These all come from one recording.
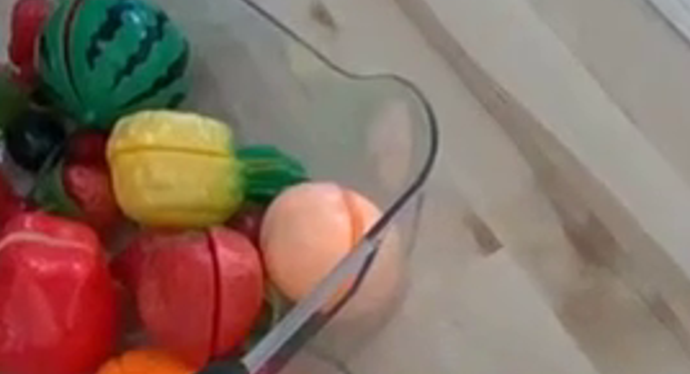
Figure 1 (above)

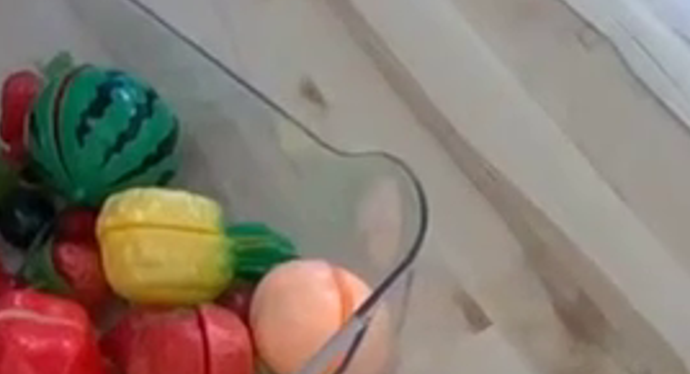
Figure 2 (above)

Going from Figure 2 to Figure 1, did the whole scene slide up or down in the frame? up
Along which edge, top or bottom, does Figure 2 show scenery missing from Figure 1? top
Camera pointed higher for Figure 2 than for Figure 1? yes
